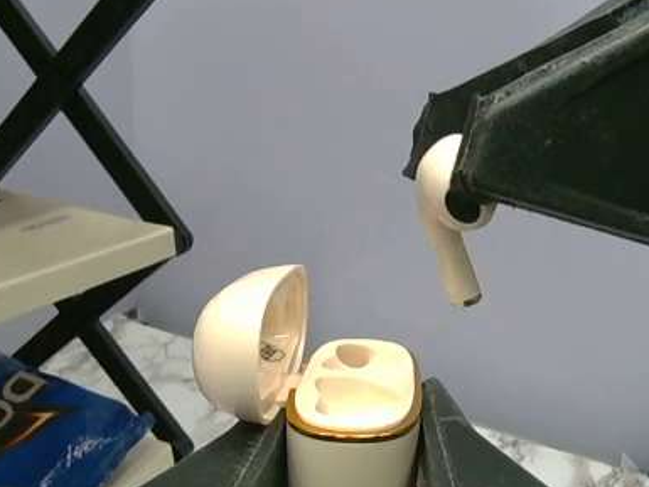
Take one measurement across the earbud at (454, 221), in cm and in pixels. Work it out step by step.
Real size ≈ 1.2 cm
Endpoints: (427, 230), (493, 210)
Size in pixels = √((493 − 427)² + (230 − 210)²) = 69 px
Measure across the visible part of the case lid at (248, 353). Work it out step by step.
Real size ≈ 2.5 cm
Endpoints: (246, 420), (251, 273)
Size in pixels = √((251 − 246)² + (420 − 273)²) = 147 px
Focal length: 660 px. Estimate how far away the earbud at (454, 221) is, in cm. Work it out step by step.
Depth = focal length × real size / size in pixels = 660 × 1.2 / 69 = 11.5 cm
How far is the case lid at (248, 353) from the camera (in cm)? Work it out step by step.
Depth = focal length × real size / size in pixels = 660 × 2.5 / 147 = 11.2 cm
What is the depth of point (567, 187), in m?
0.11
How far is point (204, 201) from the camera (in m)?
0.82
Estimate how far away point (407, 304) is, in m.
0.77
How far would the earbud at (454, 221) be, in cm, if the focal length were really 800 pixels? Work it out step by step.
Depth = focal length × real size / size in pixels = 800 × 1.2 / 69 = 13.9 cm
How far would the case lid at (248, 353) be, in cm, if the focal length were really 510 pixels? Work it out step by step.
Depth = focal length × real size / size in pixels = 510 × 2.5 / 147 = 8.7 cm
